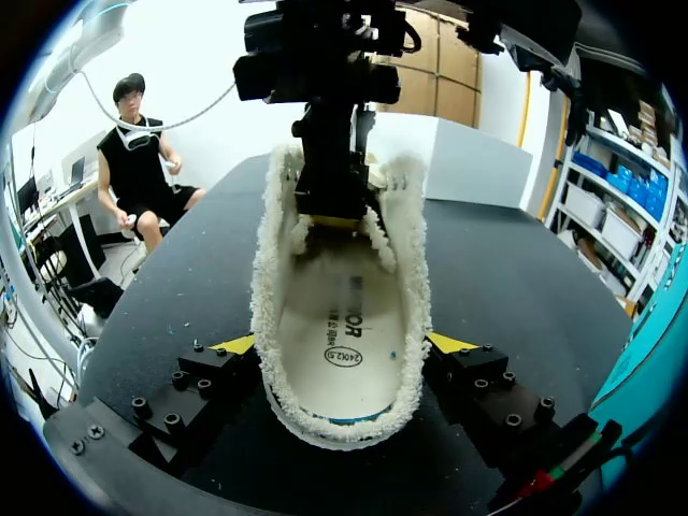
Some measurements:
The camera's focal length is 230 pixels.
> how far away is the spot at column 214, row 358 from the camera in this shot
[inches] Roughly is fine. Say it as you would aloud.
Three inches
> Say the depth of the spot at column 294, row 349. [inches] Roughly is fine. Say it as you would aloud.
Four inches
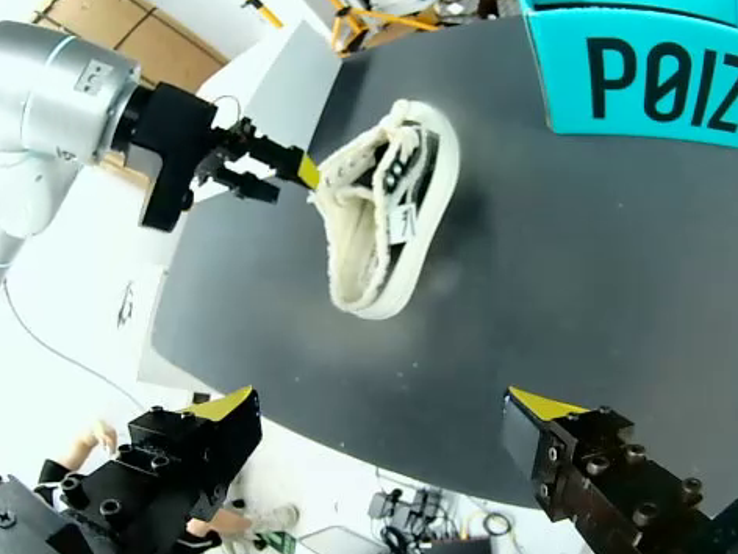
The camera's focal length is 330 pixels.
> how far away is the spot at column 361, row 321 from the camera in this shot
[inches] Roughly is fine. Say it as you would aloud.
Fourteen inches
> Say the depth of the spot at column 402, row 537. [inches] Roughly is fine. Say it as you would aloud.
Thirty-one inches
